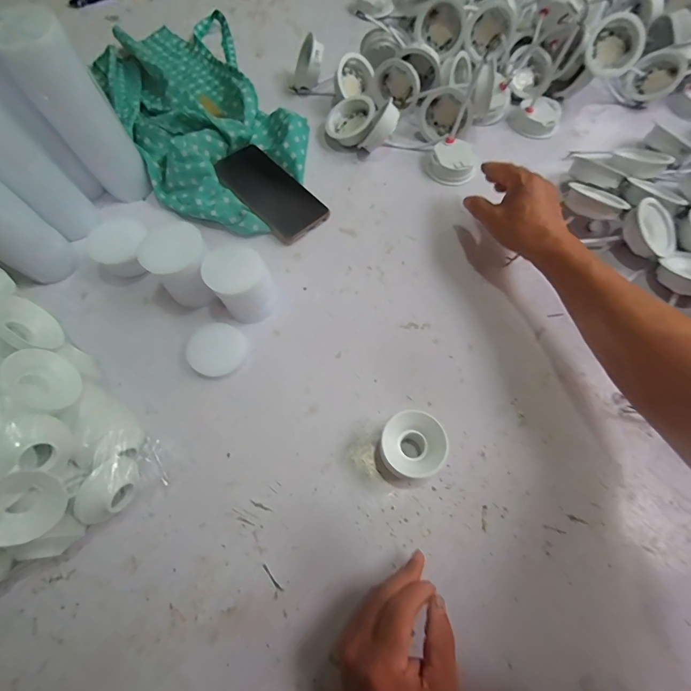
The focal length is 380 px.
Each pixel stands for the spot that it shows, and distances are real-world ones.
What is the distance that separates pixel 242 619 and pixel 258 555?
4.7 cm

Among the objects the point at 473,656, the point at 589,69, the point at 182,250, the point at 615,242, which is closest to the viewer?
the point at 473,656

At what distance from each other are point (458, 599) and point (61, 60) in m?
0.602

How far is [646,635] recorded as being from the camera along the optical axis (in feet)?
1.026

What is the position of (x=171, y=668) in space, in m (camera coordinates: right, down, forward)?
(-0.138, 0.258, 0.300)

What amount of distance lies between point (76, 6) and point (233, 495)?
2.881 feet

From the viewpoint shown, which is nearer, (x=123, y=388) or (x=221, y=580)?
(x=221, y=580)

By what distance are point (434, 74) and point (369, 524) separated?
0.601 m

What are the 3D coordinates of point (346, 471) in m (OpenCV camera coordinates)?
(0.001, 0.122, 0.365)

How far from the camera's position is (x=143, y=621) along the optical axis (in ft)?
1.036

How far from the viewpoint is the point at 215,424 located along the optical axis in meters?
0.385

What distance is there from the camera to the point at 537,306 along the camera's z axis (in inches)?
17.41

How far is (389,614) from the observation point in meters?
0.272

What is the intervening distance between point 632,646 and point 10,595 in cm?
51.9

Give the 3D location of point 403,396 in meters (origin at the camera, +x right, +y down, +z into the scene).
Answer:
(0.061, 0.053, 0.397)

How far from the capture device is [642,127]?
1.838ft

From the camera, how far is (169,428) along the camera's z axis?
1.249 ft

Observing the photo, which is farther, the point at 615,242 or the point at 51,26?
the point at 615,242

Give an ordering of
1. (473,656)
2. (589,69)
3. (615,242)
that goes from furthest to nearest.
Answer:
1. (589,69)
2. (615,242)
3. (473,656)

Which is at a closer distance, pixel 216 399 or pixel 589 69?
pixel 216 399

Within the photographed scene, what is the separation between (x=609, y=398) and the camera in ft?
1.296

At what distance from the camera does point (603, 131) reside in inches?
22.38

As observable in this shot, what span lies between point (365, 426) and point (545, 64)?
615 mm
